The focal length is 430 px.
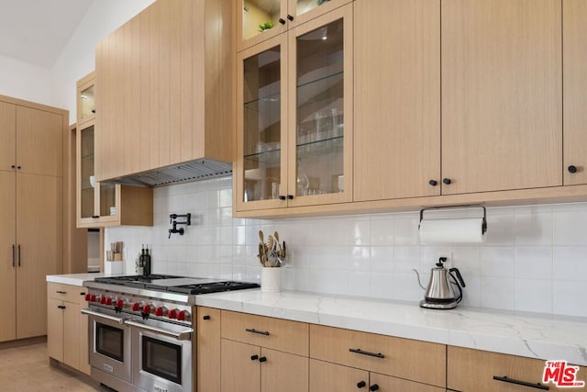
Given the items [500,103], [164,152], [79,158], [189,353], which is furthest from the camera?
[79,158]

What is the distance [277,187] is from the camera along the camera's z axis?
2.47 metres

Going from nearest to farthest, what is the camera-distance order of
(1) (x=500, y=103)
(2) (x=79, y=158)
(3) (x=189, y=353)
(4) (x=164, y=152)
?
1. (1) (x=500, y=103)
2. (3) (x=189, y=353)
3. (4) (x=164, y=152)
4. (2) (x=79, y=158)

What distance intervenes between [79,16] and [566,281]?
17.4 ft

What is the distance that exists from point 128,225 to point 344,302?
229 cm

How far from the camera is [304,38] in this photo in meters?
2.37

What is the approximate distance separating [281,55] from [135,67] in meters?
1.36

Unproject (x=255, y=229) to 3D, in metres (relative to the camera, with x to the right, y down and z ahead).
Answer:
(-0.26, 0.23, 2.98)

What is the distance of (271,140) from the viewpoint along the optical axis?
2.54m

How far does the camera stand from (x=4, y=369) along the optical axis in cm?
393

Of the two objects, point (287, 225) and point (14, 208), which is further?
point (14, 208)

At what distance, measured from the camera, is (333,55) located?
224cm

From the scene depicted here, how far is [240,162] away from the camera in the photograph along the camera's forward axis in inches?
106

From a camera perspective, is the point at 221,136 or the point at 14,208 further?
the point at 14,208

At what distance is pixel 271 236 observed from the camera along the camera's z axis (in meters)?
2.77

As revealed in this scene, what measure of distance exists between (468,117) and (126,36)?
2732 mm

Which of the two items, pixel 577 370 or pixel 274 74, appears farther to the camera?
pixel 274 74

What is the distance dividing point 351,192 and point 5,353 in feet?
14.1

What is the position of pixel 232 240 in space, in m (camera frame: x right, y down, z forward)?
(-0.44, 0.32, 3.14)

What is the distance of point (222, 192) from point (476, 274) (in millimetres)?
1888

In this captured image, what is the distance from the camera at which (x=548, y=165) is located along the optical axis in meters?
1.53

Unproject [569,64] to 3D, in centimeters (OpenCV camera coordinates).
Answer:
(96, -45, 151)

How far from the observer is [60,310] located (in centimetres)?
381
